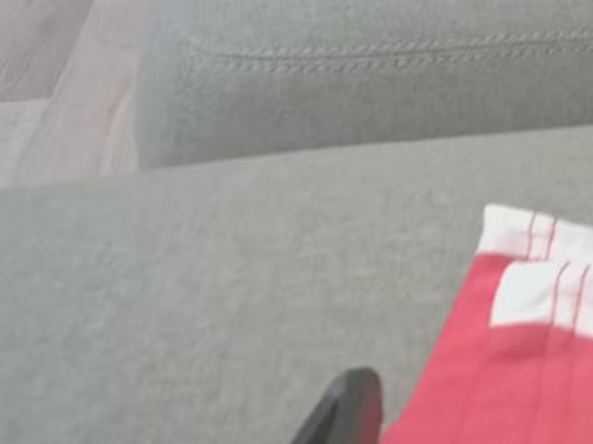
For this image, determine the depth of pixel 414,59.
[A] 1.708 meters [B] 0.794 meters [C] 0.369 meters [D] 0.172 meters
[C]
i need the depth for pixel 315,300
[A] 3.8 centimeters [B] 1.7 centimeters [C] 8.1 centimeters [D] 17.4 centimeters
[D]
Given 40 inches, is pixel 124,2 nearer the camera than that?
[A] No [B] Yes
[A]
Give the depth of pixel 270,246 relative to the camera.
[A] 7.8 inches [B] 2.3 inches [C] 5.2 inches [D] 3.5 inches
[A]
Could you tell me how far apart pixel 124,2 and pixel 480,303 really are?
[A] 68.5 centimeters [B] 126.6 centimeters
[B]
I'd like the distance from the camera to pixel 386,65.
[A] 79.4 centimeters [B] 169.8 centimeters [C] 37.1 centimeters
[C]
